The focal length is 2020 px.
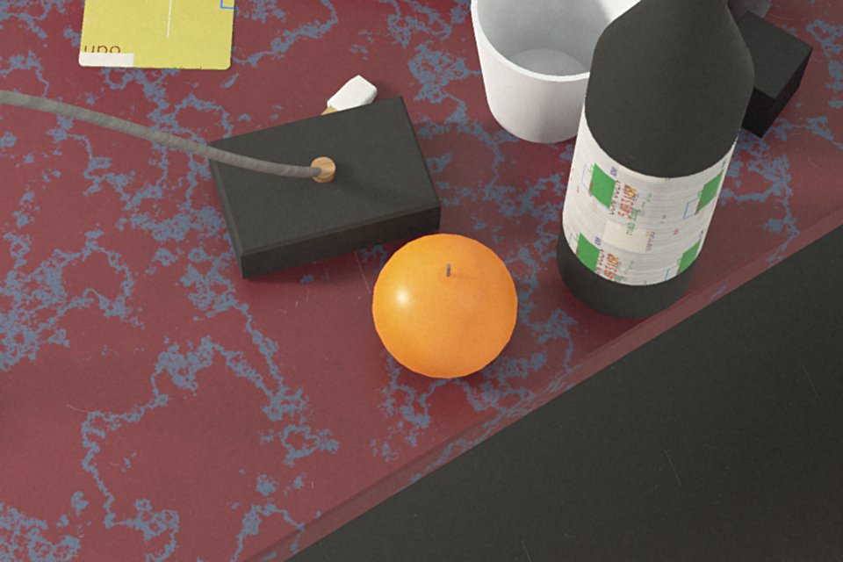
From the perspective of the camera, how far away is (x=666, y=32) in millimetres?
892

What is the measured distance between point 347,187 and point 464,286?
0.106 m

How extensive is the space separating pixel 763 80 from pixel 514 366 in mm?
212

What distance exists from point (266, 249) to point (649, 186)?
220 mm

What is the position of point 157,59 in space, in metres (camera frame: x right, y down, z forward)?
(-0.151, -0.127, 1.155)

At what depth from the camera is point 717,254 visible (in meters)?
1.109

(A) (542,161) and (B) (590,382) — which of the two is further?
(B) (590,382)

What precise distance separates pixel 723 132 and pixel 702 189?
5.1 cm

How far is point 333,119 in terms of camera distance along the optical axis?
110.6 centimetres

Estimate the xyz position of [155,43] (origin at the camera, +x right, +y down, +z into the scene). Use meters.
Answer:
(-0.153, -0.137, 1.160)

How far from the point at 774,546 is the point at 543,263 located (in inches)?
39.36

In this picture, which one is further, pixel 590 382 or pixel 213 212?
pixel 590 382

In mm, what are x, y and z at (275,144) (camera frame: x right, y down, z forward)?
(-79, -74, 1097)

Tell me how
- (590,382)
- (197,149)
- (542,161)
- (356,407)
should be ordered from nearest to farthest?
1. (197,149)
2. (356,407)
3. (542,161)
4. (590,382)

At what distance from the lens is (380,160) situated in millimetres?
1095

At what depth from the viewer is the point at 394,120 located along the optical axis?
1.107m

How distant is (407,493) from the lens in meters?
2.034

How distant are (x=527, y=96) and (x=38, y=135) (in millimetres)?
276

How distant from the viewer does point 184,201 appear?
111.4 cm

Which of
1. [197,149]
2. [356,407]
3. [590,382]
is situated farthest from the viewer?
[590,382]

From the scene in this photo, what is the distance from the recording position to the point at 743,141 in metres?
1.143

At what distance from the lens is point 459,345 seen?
1020 millimetres

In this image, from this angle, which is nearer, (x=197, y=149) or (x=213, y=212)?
(x=197, y=149)
